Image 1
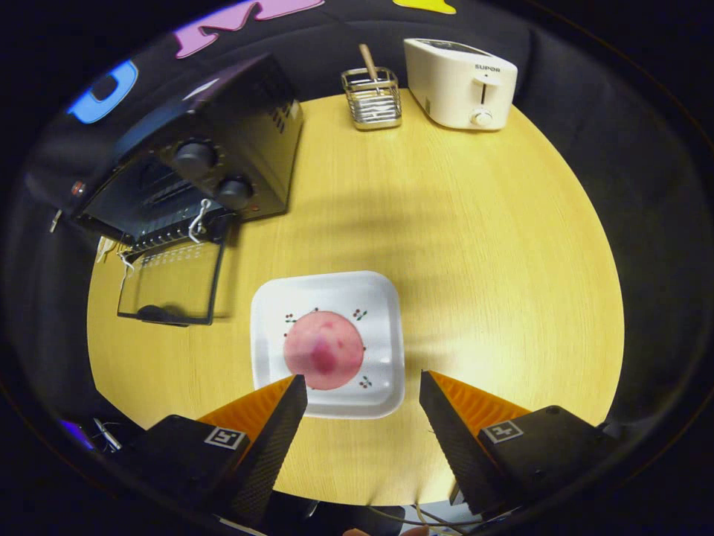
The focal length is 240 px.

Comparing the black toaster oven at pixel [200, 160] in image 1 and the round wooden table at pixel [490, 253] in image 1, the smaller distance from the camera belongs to the black toaster oven.
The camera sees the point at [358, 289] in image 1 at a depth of 239 millimeters.
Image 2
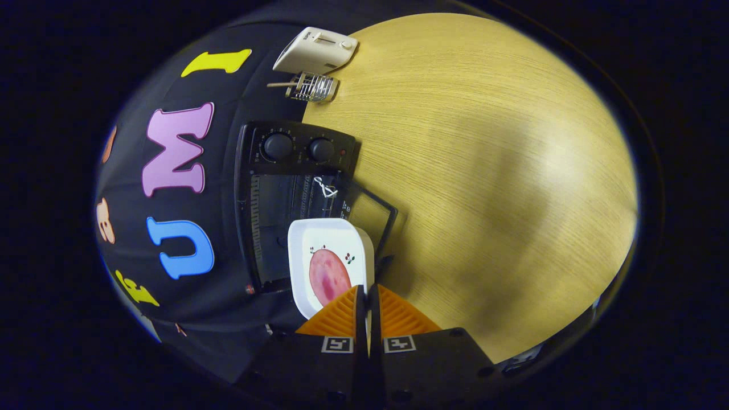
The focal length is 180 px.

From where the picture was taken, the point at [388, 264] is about 255 millimeters away.
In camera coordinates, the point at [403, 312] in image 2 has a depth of 93 millimeters.
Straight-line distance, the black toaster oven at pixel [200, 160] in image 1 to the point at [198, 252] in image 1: 192 millimeters.
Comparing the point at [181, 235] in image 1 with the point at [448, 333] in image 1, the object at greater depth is the point at [181, 235] in image 1.
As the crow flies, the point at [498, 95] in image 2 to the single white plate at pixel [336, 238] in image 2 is 279 millimeters.
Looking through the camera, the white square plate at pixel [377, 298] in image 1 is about 233 millimeters away.
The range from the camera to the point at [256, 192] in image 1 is 234 millimeters.
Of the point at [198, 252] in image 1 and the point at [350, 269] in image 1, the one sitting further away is the point at [198, 252] in image 1.
